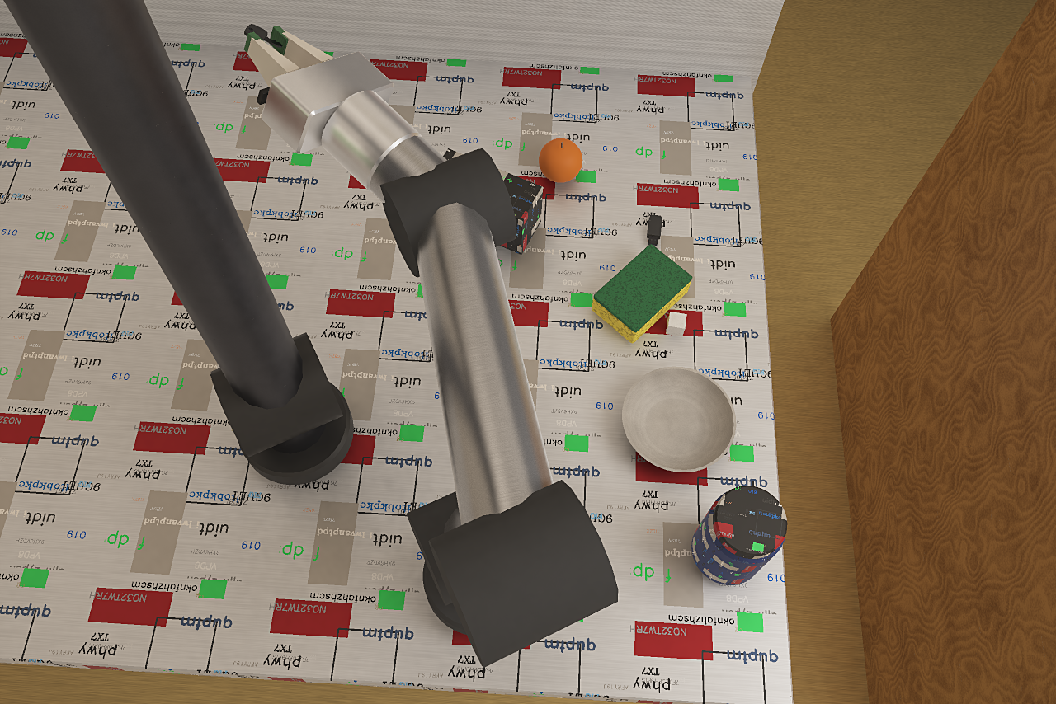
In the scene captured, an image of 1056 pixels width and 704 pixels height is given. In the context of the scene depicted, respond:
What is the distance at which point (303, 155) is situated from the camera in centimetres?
131.5

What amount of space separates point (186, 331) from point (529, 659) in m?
0.590

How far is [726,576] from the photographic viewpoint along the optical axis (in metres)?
1.020

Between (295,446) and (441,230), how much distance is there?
0.368 metres

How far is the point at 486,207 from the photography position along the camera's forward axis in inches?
33.89

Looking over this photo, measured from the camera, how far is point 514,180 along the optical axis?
1.205 m

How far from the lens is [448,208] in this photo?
849mm

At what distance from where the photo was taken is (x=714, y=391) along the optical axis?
3.738ft

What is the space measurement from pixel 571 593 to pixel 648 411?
0.548m

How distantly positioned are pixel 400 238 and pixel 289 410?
0.758ft

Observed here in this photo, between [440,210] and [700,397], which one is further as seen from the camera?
[700,397]

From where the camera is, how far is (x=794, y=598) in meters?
1.799

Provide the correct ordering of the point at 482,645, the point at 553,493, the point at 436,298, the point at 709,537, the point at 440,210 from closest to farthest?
1. the point at 482,645
2. the point at 553,493
3. the point at 436,298
4. the point at 440,210
5. the point at 709,537

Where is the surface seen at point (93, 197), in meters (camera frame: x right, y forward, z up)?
(-0.593, 1.275, 0.211)

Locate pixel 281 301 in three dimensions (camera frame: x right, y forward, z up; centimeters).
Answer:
(-31.9, 120.9, 6.6)

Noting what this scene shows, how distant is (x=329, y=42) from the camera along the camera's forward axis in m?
1.385

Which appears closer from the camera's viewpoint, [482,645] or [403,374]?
[482,645]
